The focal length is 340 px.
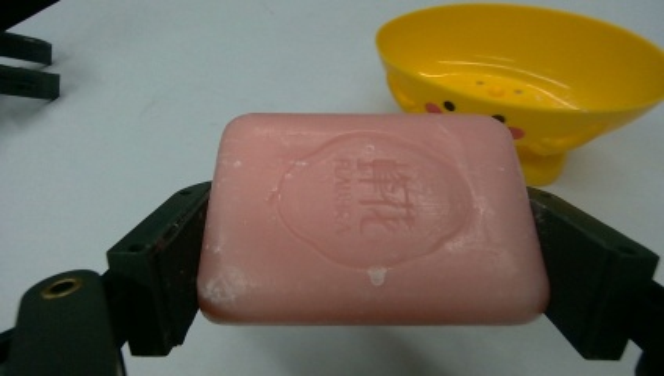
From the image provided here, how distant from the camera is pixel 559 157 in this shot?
0.543ft

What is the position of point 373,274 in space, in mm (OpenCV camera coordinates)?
(9, 18, 71)

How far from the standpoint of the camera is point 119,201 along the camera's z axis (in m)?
0.219

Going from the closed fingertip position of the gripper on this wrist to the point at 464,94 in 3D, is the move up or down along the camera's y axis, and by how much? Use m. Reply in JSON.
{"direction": "up", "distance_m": 0.045}

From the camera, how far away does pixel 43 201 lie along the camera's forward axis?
0.762 feet

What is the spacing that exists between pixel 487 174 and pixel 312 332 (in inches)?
4.27

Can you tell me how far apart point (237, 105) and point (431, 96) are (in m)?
0.155

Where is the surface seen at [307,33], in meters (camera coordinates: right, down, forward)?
(-0.021, -0.135, 0.297)

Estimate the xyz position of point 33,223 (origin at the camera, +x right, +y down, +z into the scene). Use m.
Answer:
(-0.195, 0.023, 0.222)

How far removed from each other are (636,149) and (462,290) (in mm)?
174

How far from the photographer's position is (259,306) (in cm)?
7.0

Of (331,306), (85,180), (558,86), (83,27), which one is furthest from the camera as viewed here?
(83,27)

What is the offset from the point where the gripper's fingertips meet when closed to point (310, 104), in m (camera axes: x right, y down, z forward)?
(-0.023, -0.065, 0.128)

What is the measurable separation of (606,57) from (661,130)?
0.060 m

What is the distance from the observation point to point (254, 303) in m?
0.070

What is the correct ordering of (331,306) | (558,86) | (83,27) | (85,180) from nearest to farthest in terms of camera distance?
(331,306) → (558,86) → (85,180) → (83,27)

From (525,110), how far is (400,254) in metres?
0.097

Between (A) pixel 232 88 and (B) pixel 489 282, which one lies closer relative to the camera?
(B) pixel 489 282

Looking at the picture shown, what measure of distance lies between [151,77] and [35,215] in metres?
0.143

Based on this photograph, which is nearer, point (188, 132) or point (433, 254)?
point (433, 254)

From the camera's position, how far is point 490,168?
82 mm

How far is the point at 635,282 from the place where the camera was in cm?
6.2

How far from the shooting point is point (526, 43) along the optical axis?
17.8cm

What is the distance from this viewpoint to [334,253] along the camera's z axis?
0.238ft

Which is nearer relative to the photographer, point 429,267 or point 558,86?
point 429,267

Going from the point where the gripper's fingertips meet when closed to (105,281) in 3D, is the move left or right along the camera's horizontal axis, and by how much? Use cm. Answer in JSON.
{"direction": "left", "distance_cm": 5.1}

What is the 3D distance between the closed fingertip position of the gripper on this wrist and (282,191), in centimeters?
4.0
